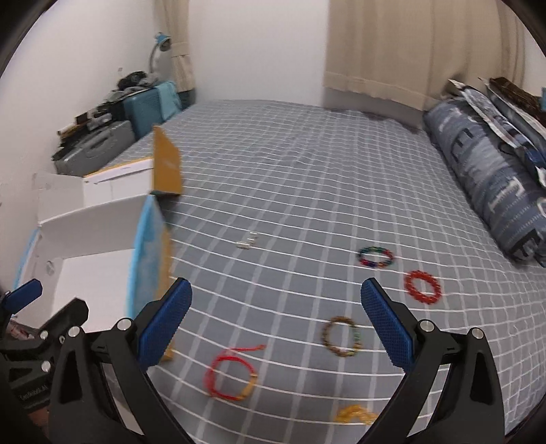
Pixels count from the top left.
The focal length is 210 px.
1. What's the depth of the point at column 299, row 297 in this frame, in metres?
Around 0.304 m
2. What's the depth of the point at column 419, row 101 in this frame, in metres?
Around 0.703 m
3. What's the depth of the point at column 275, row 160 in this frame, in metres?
Around 0.659 m
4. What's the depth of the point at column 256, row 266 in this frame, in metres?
Around 0.346 m
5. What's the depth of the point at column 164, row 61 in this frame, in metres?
Around 0.944 m
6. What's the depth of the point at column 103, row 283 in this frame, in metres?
Around 0.287 m
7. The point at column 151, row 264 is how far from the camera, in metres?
Around 0.250 m
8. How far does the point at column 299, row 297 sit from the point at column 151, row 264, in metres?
Around 0.222 m
